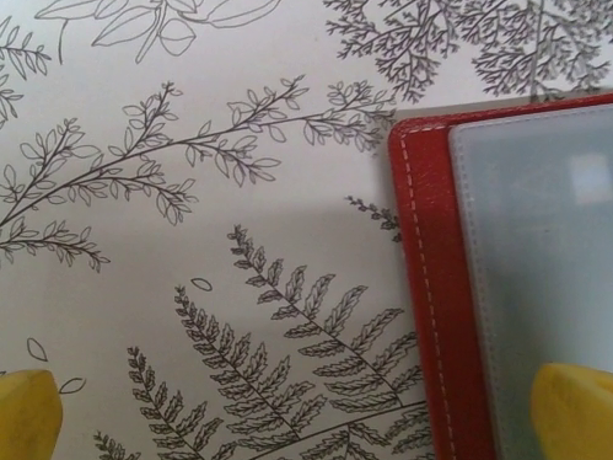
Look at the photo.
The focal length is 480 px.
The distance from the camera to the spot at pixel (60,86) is 11.7 centimeters.
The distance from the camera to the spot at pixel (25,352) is 11.3 centimeters.
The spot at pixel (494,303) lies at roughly 11.1 centimeters from the camera.
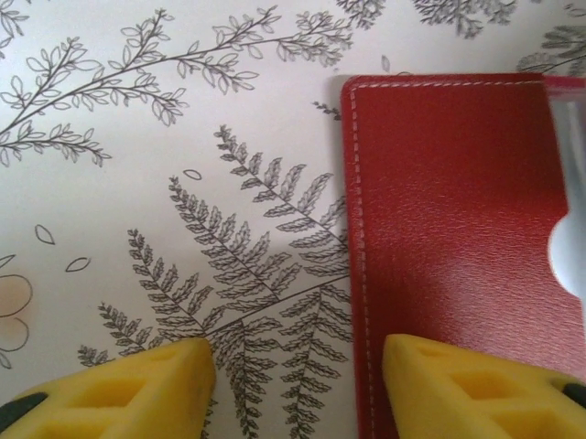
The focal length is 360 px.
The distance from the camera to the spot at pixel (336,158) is 10.2 centimeters.
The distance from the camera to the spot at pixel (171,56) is 10.3 centimeters.
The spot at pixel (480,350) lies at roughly 9.5 centimeters from the camera.
